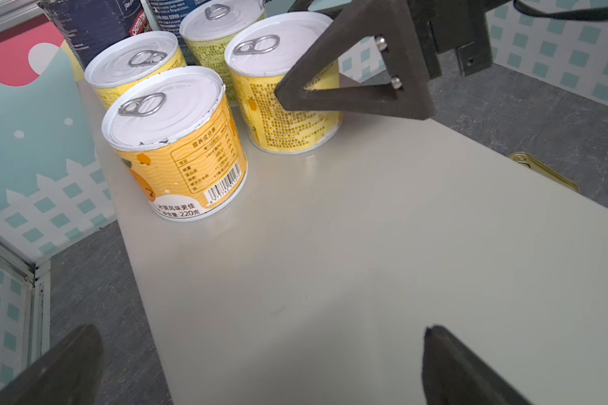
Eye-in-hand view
| TCP correction for the silver pull-tab lid located at <141, 106> (inches; positive means left and down) | +2.7, -1.1 |
| end effector to the silver pull-tab lid located at <141, 106> axial (inches) | 5.2 |
